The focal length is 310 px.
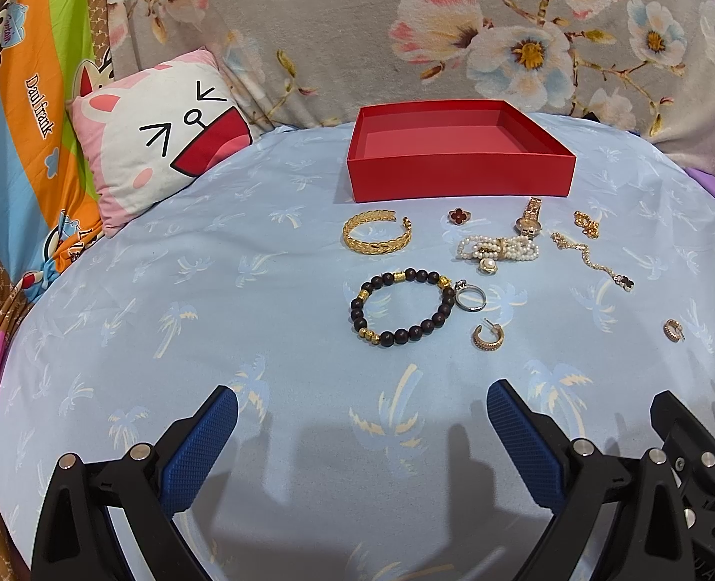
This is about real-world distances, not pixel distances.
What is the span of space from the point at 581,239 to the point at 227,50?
0.747 meters

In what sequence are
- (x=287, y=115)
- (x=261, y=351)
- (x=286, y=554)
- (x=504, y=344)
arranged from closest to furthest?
(x=286, y=554) → (x=504, y=344) → (x=261, y=351) → (x=287, y=115)

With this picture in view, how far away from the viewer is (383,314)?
18.8 centimetres

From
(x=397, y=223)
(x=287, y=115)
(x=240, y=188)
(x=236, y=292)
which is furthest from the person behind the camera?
(x=287, y=115)

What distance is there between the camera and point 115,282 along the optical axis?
0.917 feet

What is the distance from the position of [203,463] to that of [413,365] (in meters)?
0.113

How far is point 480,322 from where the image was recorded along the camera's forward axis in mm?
170

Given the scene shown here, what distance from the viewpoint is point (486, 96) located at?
1.578 feet

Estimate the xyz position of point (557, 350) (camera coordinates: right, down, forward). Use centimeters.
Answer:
(11.3, 3.3, 14.5)

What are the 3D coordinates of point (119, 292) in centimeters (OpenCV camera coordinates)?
(-26.0, 0.1, 26.2)

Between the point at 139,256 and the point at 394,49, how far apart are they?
54.7cm

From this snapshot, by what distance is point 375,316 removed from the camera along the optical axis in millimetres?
187

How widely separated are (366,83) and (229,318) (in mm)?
544

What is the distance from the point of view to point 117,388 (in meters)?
0.168

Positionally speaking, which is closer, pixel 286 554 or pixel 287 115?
pixel 286 554

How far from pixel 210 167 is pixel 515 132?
52.8cm

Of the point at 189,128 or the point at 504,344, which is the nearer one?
the point at 504,344

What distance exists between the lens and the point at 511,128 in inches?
15.29

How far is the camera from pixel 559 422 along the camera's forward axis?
0.115 metres

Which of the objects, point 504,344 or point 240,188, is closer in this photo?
point 504,344

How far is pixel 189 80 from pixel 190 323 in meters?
0.541

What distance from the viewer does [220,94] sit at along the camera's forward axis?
1.600ft

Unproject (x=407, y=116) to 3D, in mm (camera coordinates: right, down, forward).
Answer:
(80, -282, 436)
